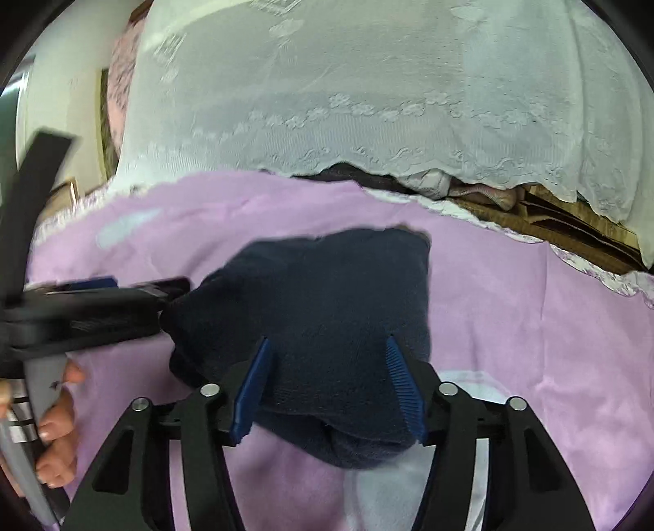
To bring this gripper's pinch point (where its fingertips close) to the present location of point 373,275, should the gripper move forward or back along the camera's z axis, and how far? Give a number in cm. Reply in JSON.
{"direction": "forward", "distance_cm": 3.4}

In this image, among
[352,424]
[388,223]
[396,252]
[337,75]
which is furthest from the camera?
[337,75]

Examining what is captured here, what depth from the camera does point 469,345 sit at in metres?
0.188

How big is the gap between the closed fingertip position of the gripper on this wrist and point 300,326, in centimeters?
2.0

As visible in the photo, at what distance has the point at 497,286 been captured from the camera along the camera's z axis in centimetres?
24.7

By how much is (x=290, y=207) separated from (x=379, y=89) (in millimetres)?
342

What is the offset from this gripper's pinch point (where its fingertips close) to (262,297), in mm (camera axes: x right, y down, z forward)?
(-40, -25, 17)

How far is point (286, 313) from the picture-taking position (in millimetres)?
138

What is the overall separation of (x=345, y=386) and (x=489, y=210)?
506 millimetres

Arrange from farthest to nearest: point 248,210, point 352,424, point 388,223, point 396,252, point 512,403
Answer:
point 248,210 > point 388,223 > point 396,252 > point 352,424 > point 512,403

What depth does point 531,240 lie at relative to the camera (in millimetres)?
315

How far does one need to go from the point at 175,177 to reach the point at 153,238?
509 mm

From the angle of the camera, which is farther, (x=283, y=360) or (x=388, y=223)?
(x=388, y=223)

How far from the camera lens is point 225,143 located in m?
0.607

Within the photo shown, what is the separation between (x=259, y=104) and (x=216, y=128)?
0.522ft

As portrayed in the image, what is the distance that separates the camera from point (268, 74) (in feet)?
1.544

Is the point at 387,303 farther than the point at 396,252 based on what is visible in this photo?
No

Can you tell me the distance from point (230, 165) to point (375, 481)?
2.503 ft

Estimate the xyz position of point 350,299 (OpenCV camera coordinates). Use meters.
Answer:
(0.012, 0.013, 0.146)

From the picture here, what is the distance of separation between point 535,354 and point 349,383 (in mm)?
199

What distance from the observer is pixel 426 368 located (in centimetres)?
8.7

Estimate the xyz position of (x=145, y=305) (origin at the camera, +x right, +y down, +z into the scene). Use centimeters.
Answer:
(-7.9, 1.2, 8.7)

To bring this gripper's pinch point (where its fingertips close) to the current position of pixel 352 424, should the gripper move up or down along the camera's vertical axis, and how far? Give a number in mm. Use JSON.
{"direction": "down", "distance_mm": 30}

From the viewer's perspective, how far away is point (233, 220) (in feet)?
1.182

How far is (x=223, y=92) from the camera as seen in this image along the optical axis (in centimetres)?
51.9

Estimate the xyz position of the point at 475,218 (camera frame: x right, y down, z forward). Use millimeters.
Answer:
(255, -104, 380)

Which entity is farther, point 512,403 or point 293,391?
point 293,391
